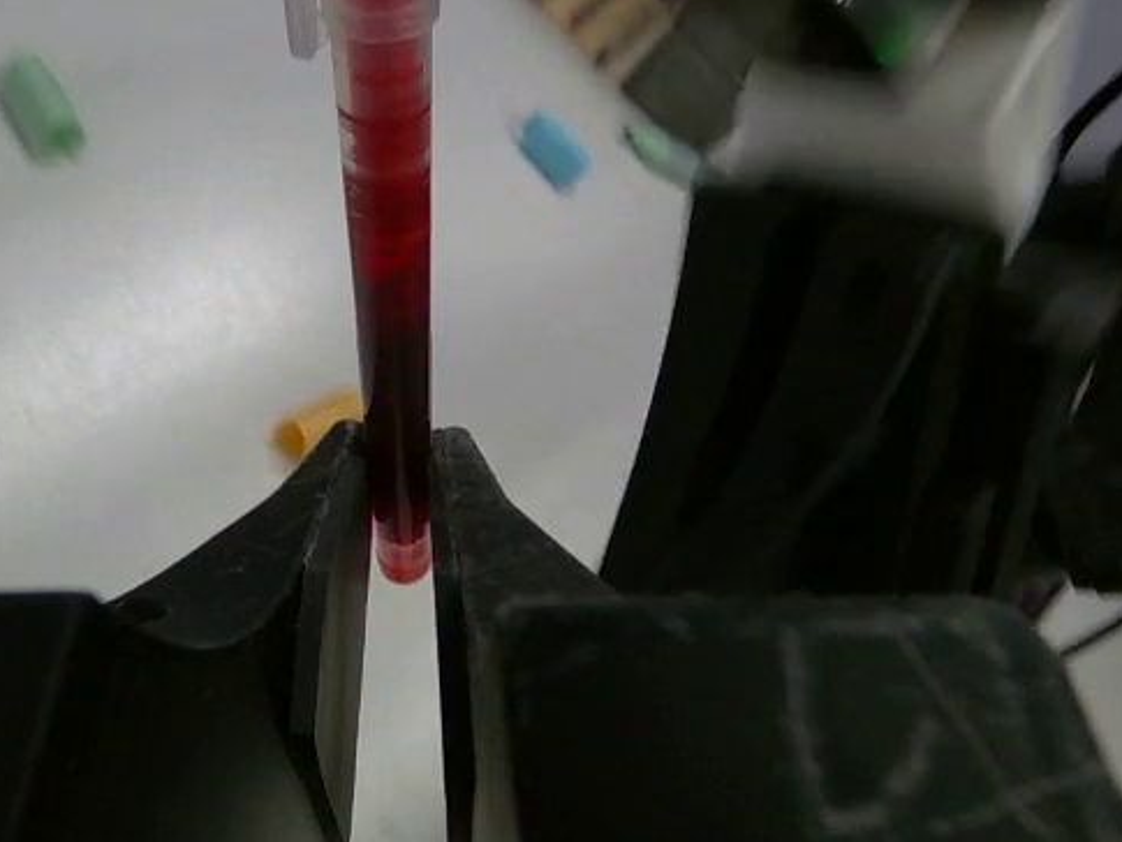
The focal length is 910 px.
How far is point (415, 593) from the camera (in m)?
0.39
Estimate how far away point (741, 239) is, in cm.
17.5
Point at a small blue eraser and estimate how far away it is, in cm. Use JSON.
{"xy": [547, 139], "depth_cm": 51.5}
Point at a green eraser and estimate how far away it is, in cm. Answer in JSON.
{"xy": [31, 98], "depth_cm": 37.8}
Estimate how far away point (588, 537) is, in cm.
44.5
